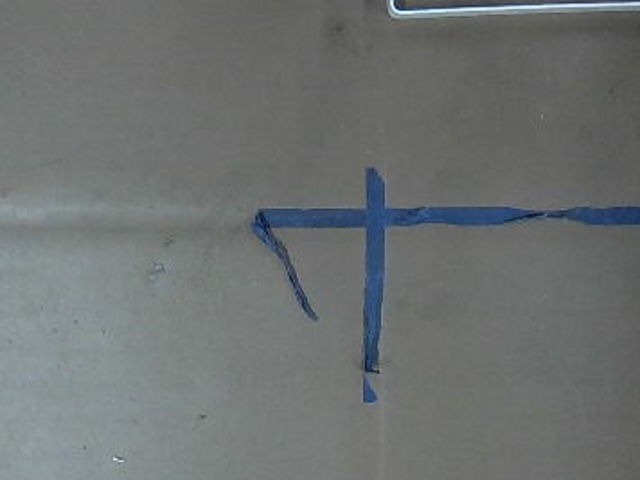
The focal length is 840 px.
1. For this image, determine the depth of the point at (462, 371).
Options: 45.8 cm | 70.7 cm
45.8 cm
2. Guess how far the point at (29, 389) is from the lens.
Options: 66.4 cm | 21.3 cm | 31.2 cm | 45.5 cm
45.5 cm
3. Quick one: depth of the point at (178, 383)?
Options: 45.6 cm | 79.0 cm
45.6 cm
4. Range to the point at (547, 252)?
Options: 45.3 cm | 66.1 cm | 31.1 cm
45.3 cm
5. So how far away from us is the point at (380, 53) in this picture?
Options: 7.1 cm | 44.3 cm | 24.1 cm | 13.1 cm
44.3 cm
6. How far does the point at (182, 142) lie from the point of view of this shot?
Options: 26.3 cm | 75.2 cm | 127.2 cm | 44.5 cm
44.5 cm
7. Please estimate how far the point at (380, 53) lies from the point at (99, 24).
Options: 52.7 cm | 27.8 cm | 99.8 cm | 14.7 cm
14.7 cm
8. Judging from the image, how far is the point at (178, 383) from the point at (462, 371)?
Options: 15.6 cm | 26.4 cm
15.6 cm
